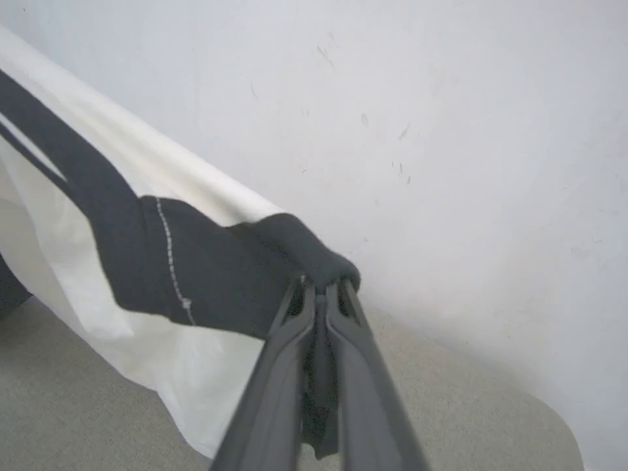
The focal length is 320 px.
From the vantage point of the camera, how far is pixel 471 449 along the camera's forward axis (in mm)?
408

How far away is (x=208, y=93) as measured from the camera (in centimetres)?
58.1

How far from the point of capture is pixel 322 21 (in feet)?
1.385

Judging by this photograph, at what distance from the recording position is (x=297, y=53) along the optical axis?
46.5 cm

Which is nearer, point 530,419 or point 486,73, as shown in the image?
point 486,73

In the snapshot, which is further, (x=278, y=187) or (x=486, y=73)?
(x=278, y=187)

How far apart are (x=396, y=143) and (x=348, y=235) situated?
0.213 meters

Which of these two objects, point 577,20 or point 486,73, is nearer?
point 577,20

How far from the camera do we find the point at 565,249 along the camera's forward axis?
1.483 ft

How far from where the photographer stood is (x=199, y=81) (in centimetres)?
57.5

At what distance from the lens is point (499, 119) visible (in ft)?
1.298

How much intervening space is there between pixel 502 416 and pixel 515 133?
15.56 inches

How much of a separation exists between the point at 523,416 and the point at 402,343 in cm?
20.2

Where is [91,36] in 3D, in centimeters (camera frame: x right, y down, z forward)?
(-44.1, -39.4, 62.6)

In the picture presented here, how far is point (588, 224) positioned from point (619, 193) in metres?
0.055

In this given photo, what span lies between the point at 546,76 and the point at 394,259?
0.365m

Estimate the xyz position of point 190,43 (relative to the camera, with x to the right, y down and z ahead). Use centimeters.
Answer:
(-20.7, -32.1, 53.6)

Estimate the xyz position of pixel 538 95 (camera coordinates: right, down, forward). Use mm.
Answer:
(260, -163, 362)

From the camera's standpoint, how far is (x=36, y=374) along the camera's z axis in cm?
37.1

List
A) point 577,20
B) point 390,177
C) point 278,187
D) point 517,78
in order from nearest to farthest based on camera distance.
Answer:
1. point 577,20
2. point 517,78
3. point 390,177
4. point 278,187

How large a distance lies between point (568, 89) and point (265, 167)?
1.548 ft

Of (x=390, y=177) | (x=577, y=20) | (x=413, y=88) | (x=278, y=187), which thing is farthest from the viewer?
(x=278, y=187)

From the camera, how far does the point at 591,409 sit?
2.011 ft
